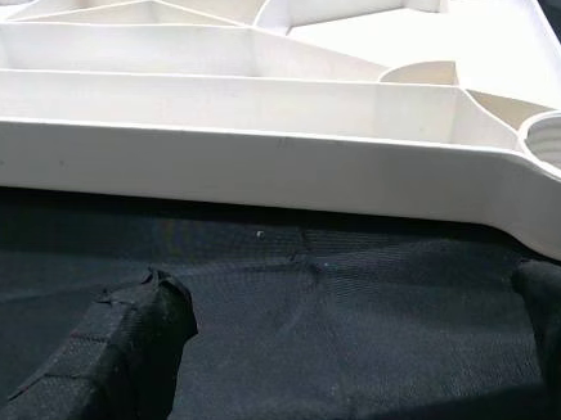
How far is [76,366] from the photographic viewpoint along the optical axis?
69 mm

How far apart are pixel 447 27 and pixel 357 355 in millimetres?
315

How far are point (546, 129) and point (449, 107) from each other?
4.5cm

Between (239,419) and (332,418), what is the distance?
0.027 meters

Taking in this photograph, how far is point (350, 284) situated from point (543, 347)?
10.2cm

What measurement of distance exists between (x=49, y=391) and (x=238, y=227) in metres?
0.158

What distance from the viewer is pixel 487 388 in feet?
0.493

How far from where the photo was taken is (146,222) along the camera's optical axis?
23.1 cm

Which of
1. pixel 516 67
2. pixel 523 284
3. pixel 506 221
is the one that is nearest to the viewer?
pixel 523 284

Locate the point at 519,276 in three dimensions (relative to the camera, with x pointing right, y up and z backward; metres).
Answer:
(0.047, -0.013, -0.101)

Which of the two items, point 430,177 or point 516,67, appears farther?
point 516,67

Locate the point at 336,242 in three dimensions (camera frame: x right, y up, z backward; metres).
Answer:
(0.022, -0.013, -0.209)

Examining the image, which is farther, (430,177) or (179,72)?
(179,72)

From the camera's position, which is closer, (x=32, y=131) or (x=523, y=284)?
(x=523, y=284)

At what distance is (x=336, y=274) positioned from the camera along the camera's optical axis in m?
0.194

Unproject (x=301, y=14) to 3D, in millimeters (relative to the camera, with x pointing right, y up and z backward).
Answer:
(18, 151, -423)

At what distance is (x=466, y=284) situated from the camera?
0.603 feet

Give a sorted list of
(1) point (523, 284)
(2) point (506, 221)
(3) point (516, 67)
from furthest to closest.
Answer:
(3) point (516, 67), (2) point (506, 221), (1) point (523, 284)

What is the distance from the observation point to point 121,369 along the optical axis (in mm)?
73

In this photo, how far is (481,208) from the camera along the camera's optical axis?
20.4cm

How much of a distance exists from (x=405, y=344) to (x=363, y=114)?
0.400 ft

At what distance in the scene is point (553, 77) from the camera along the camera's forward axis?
26.6cm

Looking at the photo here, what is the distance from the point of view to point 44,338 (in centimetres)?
18.4
